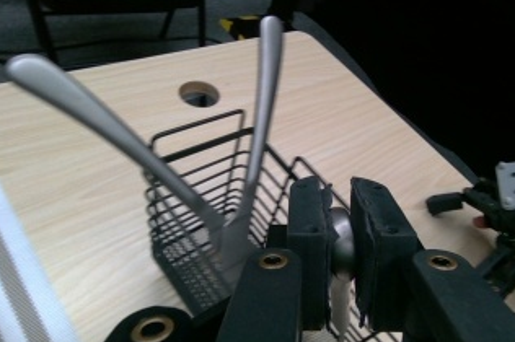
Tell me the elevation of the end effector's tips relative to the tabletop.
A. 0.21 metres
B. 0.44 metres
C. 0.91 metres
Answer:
A. 0.21 metres
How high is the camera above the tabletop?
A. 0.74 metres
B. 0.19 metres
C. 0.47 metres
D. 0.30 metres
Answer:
D. 0.30 metres
